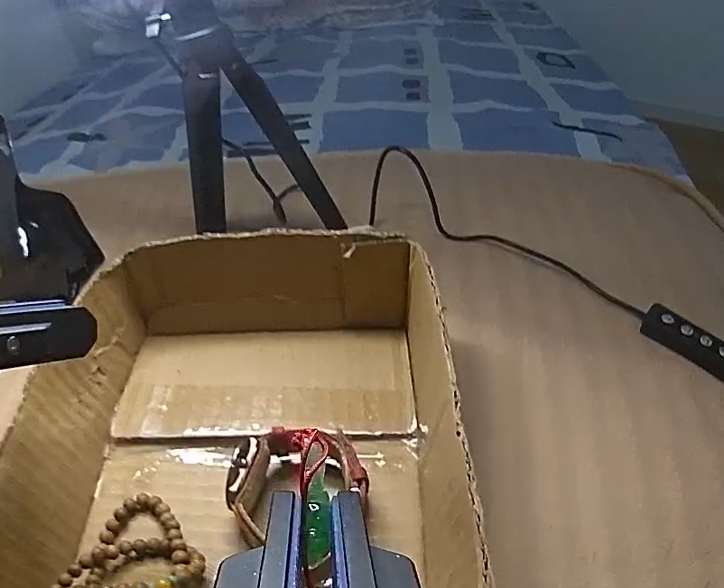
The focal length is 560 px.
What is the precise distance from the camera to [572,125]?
57.7 cm

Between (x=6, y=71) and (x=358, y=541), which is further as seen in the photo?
(x=6, y=71)

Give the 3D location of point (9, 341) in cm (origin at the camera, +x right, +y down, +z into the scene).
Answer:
(-10.6, 1.2, 14.3)

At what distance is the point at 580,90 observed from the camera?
27.17 inches

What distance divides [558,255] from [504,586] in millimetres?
235

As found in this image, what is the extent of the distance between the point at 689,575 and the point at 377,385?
178 mm

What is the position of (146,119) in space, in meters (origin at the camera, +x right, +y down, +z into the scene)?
(-0.266, -0.228, 0.643)

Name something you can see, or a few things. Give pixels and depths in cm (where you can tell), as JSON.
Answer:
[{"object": "open cardboard box", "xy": [442, 342], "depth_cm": 22.2}, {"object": "tan strap", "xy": [249, 487], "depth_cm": 21.5}, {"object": "red cord", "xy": [310, 452]}, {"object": "wooden bead string", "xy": [119, 576]}, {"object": "green pendant", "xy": [318, 530]}]

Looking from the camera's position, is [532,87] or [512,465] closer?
[512,465]

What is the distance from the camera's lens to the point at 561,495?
227 millimetres

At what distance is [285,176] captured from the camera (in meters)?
0.47

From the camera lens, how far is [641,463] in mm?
236

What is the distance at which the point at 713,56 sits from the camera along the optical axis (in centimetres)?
129.7

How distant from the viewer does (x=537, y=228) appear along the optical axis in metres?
0.39

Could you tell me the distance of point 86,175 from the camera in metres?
0.52

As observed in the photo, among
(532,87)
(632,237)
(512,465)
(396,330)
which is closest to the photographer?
(512,465)

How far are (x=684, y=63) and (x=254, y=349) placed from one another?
1.62 meters

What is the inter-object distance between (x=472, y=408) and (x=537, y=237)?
0.542 feet
